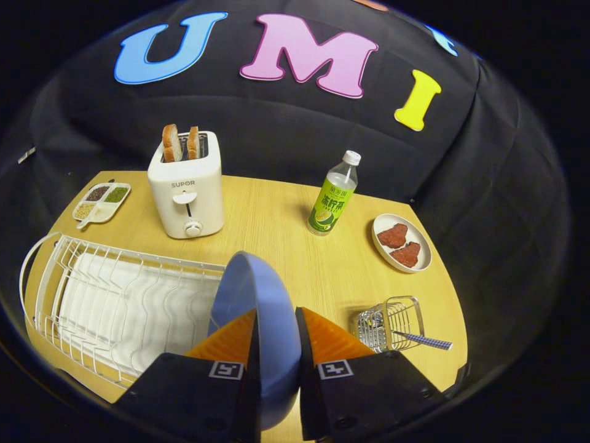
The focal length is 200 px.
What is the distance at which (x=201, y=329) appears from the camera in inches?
8.73

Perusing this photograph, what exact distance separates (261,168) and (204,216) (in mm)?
323

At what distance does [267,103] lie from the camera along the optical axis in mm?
427

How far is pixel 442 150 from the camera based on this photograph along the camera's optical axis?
64.9 centimetres

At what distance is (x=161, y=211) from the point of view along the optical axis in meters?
0.279

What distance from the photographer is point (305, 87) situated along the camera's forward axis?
40.5 centimetres

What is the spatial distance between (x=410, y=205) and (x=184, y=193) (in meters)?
1.004

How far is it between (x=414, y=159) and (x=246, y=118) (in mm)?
640

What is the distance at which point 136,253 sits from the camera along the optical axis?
21.9 cm

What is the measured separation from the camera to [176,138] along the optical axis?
294 mm

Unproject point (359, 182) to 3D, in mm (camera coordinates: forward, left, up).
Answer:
(709, -241, 167)

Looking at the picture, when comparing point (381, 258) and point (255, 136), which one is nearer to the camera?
point (381, 258)

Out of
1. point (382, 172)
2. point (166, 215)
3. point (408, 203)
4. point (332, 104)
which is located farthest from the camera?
point (408, 203)

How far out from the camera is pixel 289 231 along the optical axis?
1.412ft

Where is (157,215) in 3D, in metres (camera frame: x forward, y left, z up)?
(0.364, 0.296, 0.020)

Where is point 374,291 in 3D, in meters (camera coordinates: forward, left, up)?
(0.360, -0.163, -0.158)

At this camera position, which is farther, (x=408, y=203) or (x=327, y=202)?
(x=408, y=203)

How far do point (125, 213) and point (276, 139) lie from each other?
1.472ft

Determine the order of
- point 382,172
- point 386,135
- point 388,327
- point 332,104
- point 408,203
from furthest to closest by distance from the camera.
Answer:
point 408,203
point 382,172
point 386,135
point 332,104
point 388,327

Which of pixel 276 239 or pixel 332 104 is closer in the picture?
pixel 276 239

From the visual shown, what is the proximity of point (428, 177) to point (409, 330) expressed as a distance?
788 millimetres

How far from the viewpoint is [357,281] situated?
0.371 metres

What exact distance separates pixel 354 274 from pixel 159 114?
655 mm
